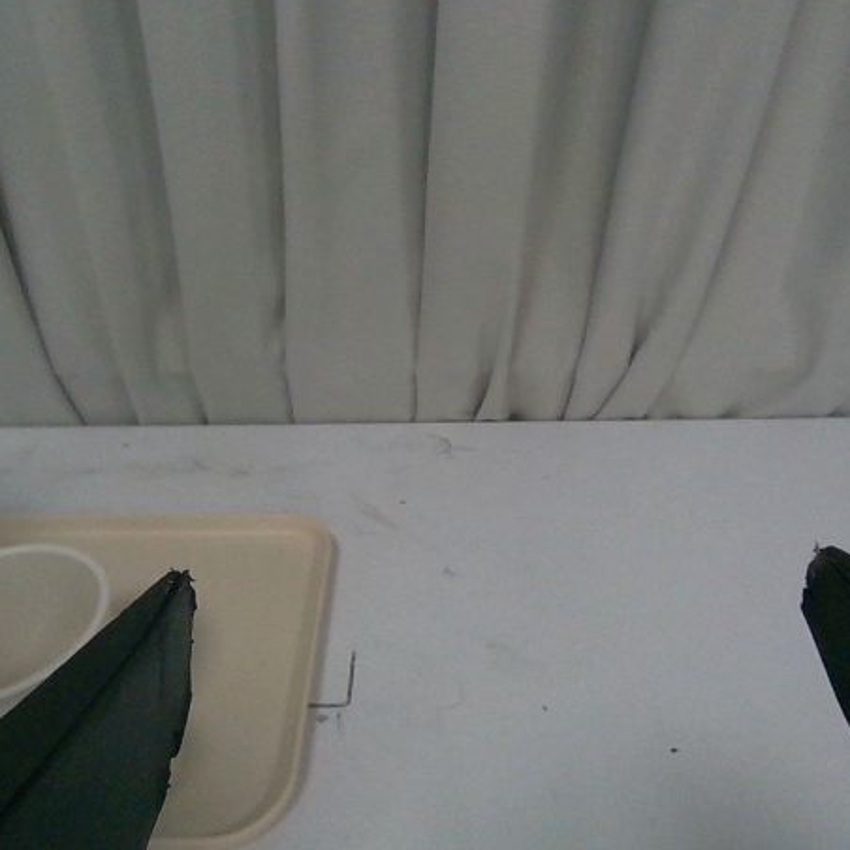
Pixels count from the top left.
Prompt: my fingertips and the plate at pixel x=258, y=702, less than 0.1 metres apart? (Y/N)
Response: N

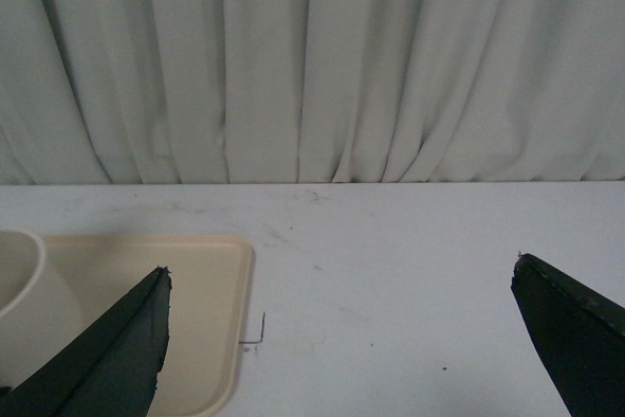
Prompt: my fingertips and the plate at pixel x=206, y=297, less than 0.22 metres apart? (Y/N)
Response: N

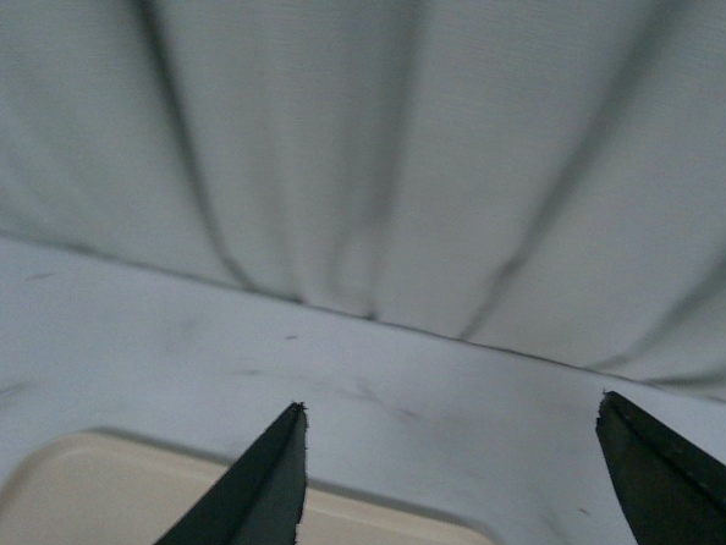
Prompt: my fingertips and the plate at pixel x=146, y=512, less than 0.5 metres apart? (Y/N)
Response: Y

